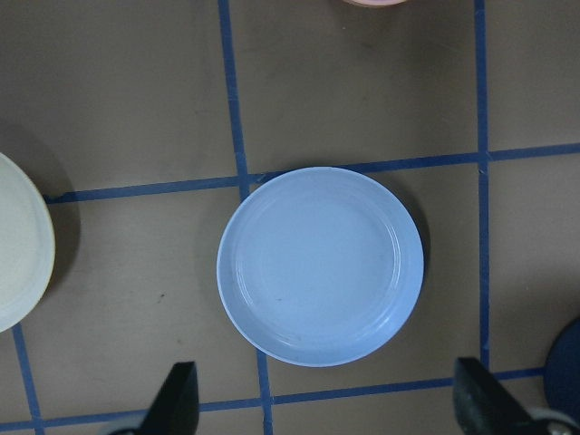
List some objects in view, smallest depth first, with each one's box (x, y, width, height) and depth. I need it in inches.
white plate: [0, 153, 54, 178], 16.1 in
white plate: [217, 168, 206, 198], 16.9 in

